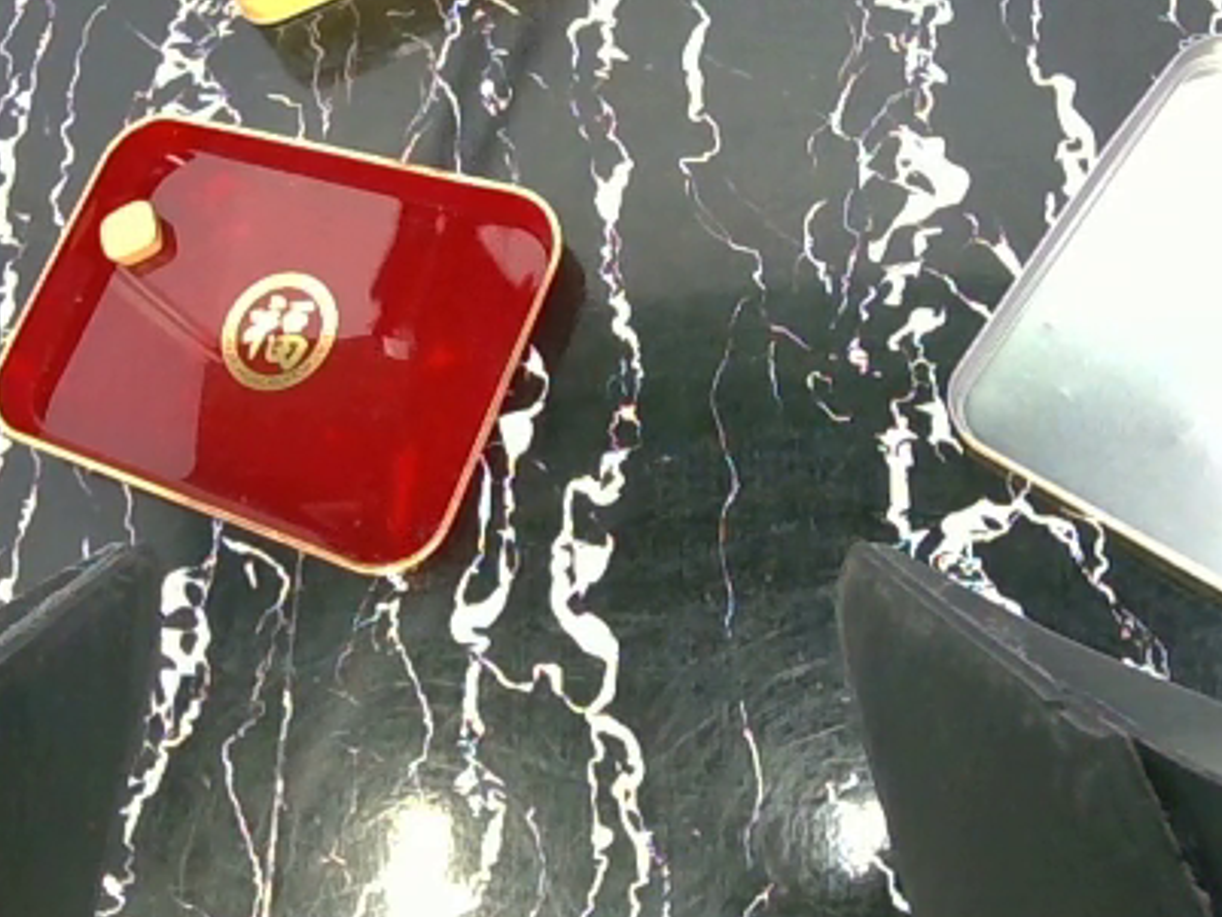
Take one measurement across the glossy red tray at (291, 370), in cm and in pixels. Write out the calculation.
True size ≈ 16.7 cm
Edge pixels: (202, 511), (340, 153)
Size in the image = √((340 - 202)² + (511 - 153)²) = 384 px
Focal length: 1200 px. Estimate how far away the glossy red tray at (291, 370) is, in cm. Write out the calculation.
Distance = focal length · true size / size in the image = 1200 · 16.7 / 384 = 52.2 cm
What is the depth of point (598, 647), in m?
0.437
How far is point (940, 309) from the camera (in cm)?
44.1
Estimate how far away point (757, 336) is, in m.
0.459
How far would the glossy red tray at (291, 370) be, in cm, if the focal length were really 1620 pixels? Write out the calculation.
Distance = focal length · true size / size in the image = 1620 · 16.7 / 384 = 70.5 cm
